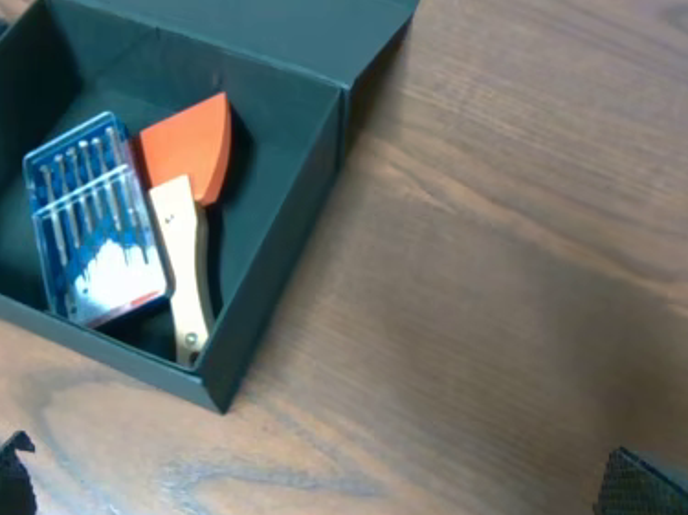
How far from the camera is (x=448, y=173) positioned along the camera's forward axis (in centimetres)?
41.1

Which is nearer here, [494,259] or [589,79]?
[494,259]

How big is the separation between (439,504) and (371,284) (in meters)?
0.132

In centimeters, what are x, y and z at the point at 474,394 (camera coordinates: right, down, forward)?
(7.4, 7.9, 34.3)

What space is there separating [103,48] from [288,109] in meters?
0.130

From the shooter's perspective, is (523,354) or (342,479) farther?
(523,354)

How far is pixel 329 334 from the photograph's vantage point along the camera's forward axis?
1.158 ft

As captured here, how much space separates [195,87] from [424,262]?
7.27 inches

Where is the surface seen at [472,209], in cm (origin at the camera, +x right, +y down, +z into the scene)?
(8.4, -3.1, 40.0)

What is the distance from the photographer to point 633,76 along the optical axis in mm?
466

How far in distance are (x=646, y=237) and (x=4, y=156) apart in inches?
16.44

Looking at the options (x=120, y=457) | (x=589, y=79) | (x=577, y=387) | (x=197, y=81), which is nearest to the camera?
(x=120, y=457)

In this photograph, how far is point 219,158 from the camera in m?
0.357

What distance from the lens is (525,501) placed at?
0.319 metres

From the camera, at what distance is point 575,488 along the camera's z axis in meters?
0.324

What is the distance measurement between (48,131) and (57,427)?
0.669 feet

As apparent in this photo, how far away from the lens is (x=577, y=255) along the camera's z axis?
0.390 meters

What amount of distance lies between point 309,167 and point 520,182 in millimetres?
166

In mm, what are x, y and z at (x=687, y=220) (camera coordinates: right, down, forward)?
(228, -24, 408)

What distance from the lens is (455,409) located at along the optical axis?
33.8cm

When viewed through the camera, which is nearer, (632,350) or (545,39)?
(632,350)

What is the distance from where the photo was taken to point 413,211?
396 mm

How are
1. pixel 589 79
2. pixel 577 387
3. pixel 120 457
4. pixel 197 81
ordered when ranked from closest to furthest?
pixel 120 457 → pixel 577 387 → pixel 197 81 → pixel 589 79
